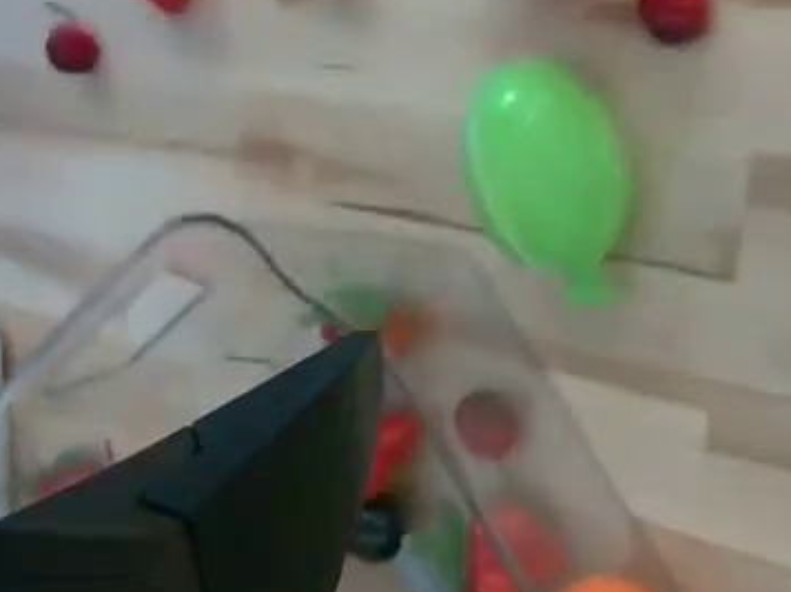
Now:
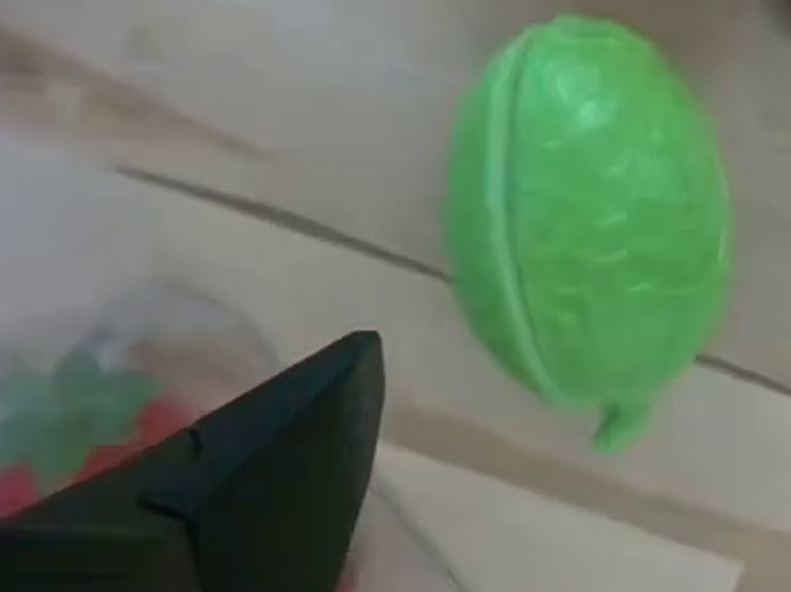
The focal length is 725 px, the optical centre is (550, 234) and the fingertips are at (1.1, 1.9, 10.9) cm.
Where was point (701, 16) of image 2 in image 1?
[605, 52]
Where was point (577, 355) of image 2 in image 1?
[540, 243]
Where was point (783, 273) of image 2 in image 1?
[687, 195]
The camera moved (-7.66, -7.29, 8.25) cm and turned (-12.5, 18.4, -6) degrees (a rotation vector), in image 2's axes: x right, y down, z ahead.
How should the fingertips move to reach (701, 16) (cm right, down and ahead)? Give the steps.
Same point in image 1: (605, 52)
Lens distortion: small
Without the rotation = (605, 52) rotated by (12.5, -18.4, 6) degrees = (393, -142)
Parallax in x = 393 - 701 = -308 px
Pixels from centre = 393 - 550 = -157 px
Depth = (focal length * move right - pixels from centre * move ahead) / parallax = (725 * (-7.66) - (-157) * 8.25) / (-308) = (-5553.5 - (-1295.25)) / (-308) = -4258.25 / (-308) = 13.8 cm
Right of the camera = (x - centre x) * depth / focal length = (701 - 550) * 13.8 / 725 = 2.9 cm
Down from the camera = (y - centre y) * depth / focal length = (16 - 234) * 13.8 / 725 = -4.1 cm
From the fingertips = (right, down, depth) - fingertips = (2.9, -4.1, 13.8) - (1.1, 1.9, 10.9) = (1.8, -6.0, 2.9) cm
If I closed now, would that point be between the fingertips? no
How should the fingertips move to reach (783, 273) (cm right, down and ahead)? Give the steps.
Same point in image 1: (687, 195)
Lens distortion: small
Without the rotation = (687, 195) rotated by (12.5, -18.4, 6) degrees = (464, 35)
Parallax in x = 464 - 783 = -319 px
Pixels from centre = 464 - 550 = -86 px
Depth = (focal length * move right - pixels from centre * move ahead) / parallax = (725 * (-7.66) - (-86) * 8.25) / (-319) = (-5553.5 - (-709.5)) / (-319) = -4844 / (-319) = 15.2 cm
Right of the camera = (x - centre x) * depth / focal length = (783 - 550) * 15.2 / 725 = 4.9 cm
Down from the camera = (y - centre y) * depth / focal length = (273 - 234) * 15.2 / 725 = 0.8 cm
From the fingertips = (right, down, depth) - fingertips = (4.9, 0.8, 15.2) - (1.1, 1.9, 10.9) = (3.8, -1.1, 4.3) cm
If I closed now, would that point be between the fingertips? no
